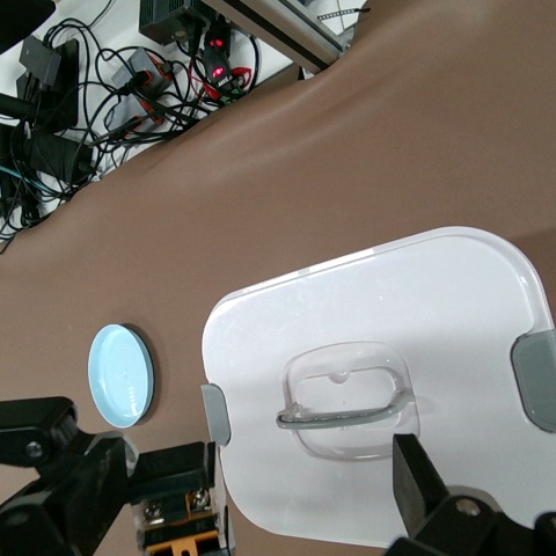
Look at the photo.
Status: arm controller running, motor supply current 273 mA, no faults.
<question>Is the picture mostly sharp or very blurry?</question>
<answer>Mostly sharp</answer>
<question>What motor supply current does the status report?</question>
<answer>273 mA</answer>
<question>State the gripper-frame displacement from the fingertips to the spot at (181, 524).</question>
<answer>The spot at (181, 524) is 1.2in to the left, 1.3in down and 0.1in forward.</answer>
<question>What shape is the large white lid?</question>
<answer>A rounded rectangle</answer>
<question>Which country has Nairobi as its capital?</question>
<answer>Kenya</answer>
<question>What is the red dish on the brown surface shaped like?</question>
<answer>The dish is light blue rather than red, and it looks round or oval.</answer>
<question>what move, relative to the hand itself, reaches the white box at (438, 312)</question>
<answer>That's 4.8in to the right, 0.7in up and 6.6in forward.</answer>
